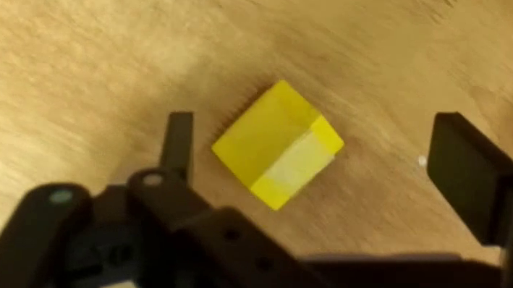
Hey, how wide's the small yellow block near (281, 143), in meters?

0.041 m

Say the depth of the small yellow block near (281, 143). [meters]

0.209 m

